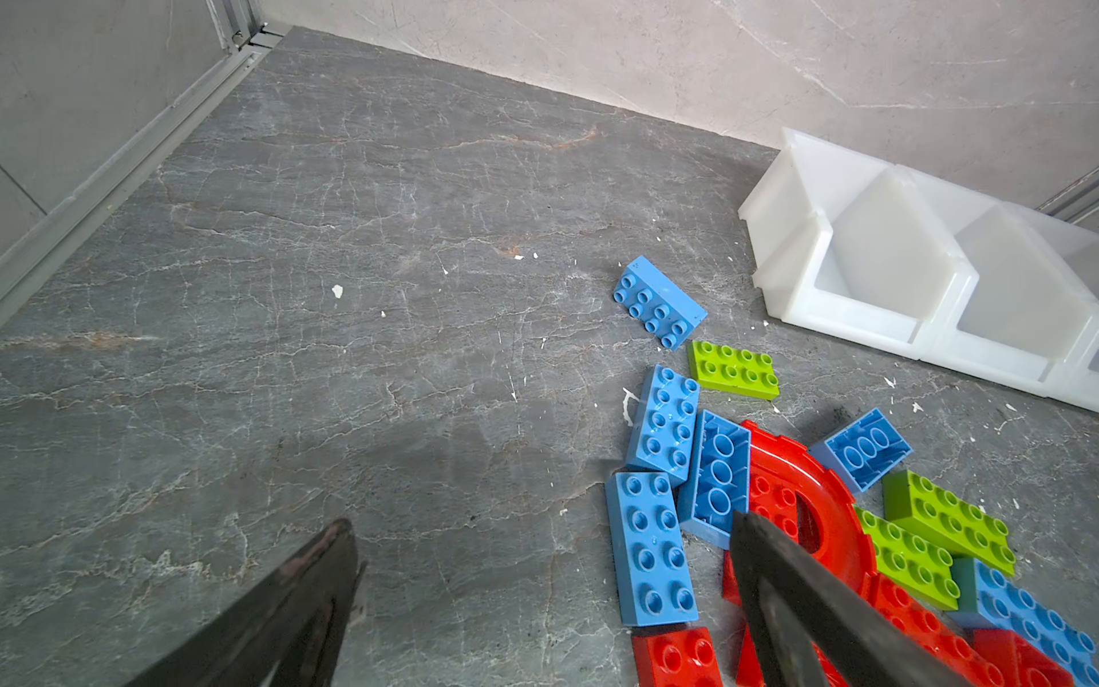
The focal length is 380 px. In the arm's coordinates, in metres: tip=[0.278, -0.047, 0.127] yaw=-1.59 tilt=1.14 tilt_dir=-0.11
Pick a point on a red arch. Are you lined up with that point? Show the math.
Red arch: pixel (790, 464)
Going straight down, the gripper lands at: (497, 598)
Gap right in the picture ≈ 0.182 m
Gap up in the picture ≈ 0.068 m
Picture right, in the arm's axes = (cos(yaw), sin(yaw)) = (cos(-1.59), sin(-1.59)) = (-0.019, -1.000)
Picture up, in the arm's axes = (-sin(yaw), cos(yaw)) = (1.000, -0.019)
Move = gap right × picture right + gap up × picture up = 0.182 × (-0.019, -1.000) + 0.068 × (1.000, -0.019) = (0.065, -0.183) m
New position = tip + move = (0.278, -0.047) + (0.065, -0.183) = (0.343, -0.230) m
Length of the move = √(0.065² + (-0.183)²) = 0.194 m
Lined up (within 0.02 m)? 0.194 ≥ 0.02, so no
